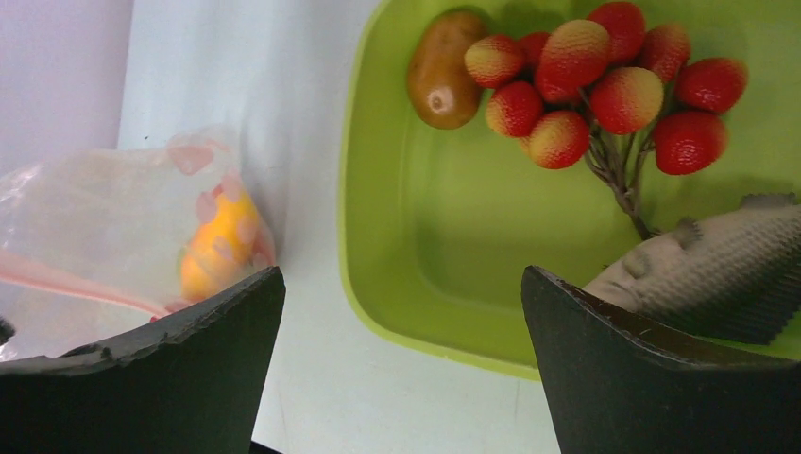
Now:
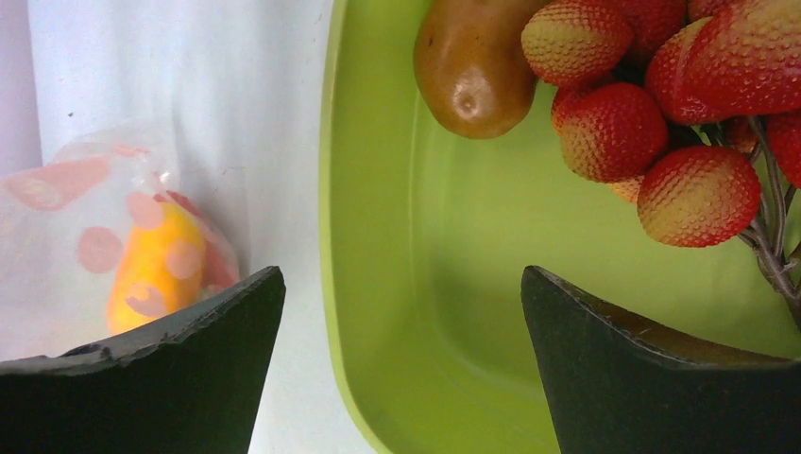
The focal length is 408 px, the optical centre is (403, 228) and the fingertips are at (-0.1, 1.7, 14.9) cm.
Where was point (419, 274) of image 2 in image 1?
[405, 229]
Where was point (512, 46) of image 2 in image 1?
[462, 66]
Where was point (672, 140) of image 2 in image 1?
[545, 110]
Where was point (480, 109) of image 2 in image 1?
[445, 106]
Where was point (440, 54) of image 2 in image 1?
[421, 72]
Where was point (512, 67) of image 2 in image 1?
[464, 80]
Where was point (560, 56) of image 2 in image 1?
[484, 65]
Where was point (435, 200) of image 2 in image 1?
[418, 177]
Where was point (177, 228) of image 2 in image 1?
[241, 208]
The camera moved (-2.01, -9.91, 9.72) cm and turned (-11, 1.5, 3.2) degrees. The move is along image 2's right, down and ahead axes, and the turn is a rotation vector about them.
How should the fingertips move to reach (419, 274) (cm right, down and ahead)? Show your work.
In image 1: (405, 229)
Lens distortion: small
Corrected for the turn = (405, 229) rotated by (11, -1.5, -3.2) degrees = (392, 150)
Disparity in y = 150 - 274 = -124 px
Pixels from centre = 150 - 228 = -78 px
Depth = (focal length · move down - pixels from centre · move ahead) / disparity = (408 · (-9.91) - (-78) · 9.72) / (-124) = (-4043.28 - (-758.16)) / (-124) = -3285.12 / (-124) = 26.5 cm
Right of the camera = (x - centre x) · depth / focal length = (419 - 403) · 26.5 / 408 = 1.0 cm
Down from the camera = (y - centre y) · depth / focal length = (274 - 228) · 26.5 / 408 = 3.0 cm
From the fingertips = (right, down, depth) - fingertips = (1.0, 3.0, 26.5) - (-0.1, 1.7, 14.9) = (1.1, 1.3, 11.6) cm
Between the fingers? no
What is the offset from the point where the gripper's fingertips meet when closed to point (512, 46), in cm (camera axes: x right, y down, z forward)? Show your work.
In image 1: (462, 66)
Lens distortion: small
Corrected for the turn = (462, 66) rotated by (11, -1.5, -3.2) degrees = (444, -36)
Disparity in y = -36 - 46 = -82 px
Pixels from centre = -36 - 228 = -264 px
Depth = (focal length · move down - pixels from centre · move ahead) / disparity = (408 · (-9.91) - (-264) · 9.72) / (-82) = (-4043.28 - (-2566.08)) / (-82) = -1477.2 / (-82) = 18.0 cm
Right of the camera = (x - centre x) · depth / focal length = (512 - 403) · 18.0 / 408 = 4.8 cm
Down from the camera = (y - centre y) · depth / focal length = (46 - 228) · 18.0 / 408 = -8.0 cm
From the fingertips = (right, down, depth) - fingertips = (4.8, -8.0, 18.0) - (-0.1, 1.7, 14.9) = (4.9, -9.7, 3.1) cm
Between the fingers? no
